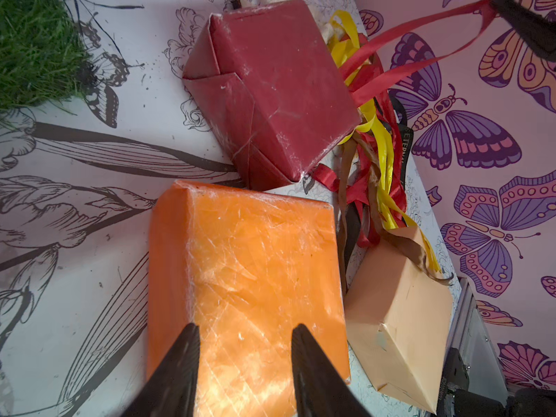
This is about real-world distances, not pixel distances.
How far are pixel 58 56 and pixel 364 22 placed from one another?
2.153 feet

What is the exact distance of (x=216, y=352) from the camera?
11.7 cm

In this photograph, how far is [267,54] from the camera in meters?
0.191

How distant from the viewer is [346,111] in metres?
0.255

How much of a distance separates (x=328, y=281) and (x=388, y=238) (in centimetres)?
20.6

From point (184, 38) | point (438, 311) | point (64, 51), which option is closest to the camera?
point (64, 51)

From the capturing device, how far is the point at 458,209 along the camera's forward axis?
1.979 ft

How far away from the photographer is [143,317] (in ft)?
0.534

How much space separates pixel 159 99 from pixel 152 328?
0.179 m

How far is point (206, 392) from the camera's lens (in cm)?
11.0

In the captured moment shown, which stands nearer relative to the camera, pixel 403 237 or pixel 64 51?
pixel 64 51

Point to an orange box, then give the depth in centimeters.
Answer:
[250, 260], 14.1 centimeters

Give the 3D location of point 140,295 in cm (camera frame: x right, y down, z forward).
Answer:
(-10.4, 6.1, 16.4)

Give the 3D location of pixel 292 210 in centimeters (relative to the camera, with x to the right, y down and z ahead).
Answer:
(0.9, 0.1, 17.3)

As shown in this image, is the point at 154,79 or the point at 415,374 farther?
the point at 415,374

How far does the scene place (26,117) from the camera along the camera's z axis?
135 millimetres

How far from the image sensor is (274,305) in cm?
14.9

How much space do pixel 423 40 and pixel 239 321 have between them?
65.1 centimetres
